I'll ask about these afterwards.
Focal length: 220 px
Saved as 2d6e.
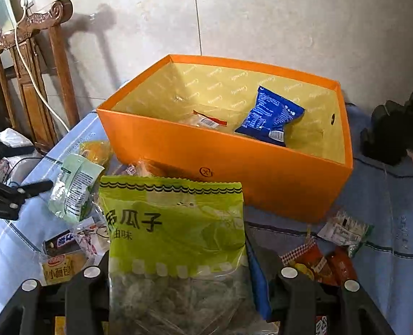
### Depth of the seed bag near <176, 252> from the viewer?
~91 millimeters

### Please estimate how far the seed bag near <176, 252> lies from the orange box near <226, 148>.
~153 millimeters

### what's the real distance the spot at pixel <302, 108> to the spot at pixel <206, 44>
~237 millimeters

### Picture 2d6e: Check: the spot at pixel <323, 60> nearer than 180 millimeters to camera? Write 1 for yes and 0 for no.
0

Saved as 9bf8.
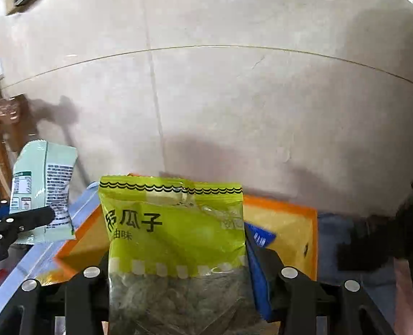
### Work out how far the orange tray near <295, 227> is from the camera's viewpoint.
~317 millimeters

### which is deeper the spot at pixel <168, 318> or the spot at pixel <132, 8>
the spot at pixel <132, 8>

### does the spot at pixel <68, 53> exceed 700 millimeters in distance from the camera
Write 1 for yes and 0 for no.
0

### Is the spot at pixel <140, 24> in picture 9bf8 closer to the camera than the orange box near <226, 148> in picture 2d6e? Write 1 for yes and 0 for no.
0

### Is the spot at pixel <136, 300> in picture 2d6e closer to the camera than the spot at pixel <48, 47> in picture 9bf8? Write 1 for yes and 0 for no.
1

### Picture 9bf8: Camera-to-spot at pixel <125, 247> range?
~85 millimeters

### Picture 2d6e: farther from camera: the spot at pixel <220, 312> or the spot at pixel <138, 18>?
the spot at pixel <138, 18>

